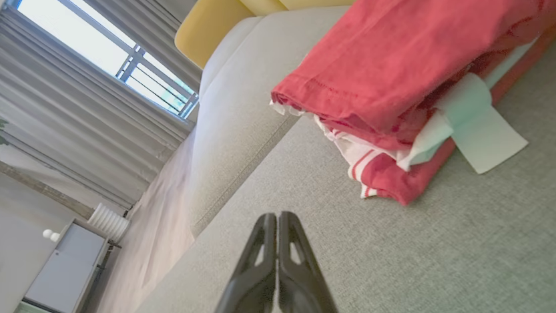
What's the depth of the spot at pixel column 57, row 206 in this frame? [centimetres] 320.1 cm.
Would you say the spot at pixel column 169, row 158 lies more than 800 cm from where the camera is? No.
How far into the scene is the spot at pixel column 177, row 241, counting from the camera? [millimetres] 1778 mm.
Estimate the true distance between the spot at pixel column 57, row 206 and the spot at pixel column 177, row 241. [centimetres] 218.5 cm.
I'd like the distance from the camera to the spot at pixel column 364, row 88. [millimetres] 180 mm.
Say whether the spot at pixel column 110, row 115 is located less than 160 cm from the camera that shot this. No.
